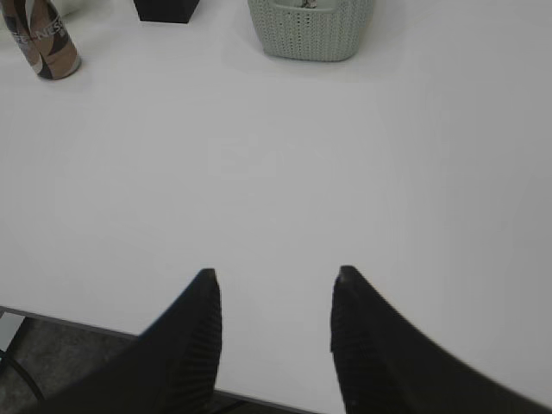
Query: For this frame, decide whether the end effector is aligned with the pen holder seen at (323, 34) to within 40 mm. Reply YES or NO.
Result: NO.
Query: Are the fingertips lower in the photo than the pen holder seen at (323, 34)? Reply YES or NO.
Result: YES.
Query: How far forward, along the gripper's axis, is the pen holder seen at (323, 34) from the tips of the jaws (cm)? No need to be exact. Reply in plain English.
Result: Moving straight along its axis, the tool tip reaches the level of the pen holder seen at (323, 34) after 42 cm.
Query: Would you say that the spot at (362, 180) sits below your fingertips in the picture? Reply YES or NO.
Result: NO.
